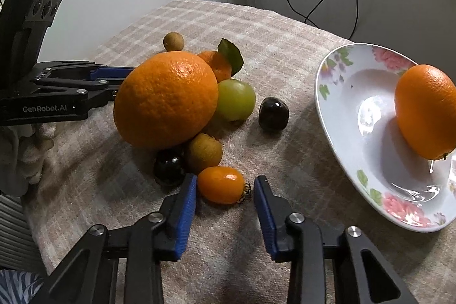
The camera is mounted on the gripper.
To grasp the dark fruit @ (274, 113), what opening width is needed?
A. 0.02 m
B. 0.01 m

A.

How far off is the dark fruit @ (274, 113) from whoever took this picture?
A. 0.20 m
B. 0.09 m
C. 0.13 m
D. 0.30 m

C.

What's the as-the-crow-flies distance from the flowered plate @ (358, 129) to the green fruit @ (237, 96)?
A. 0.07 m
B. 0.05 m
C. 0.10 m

C.

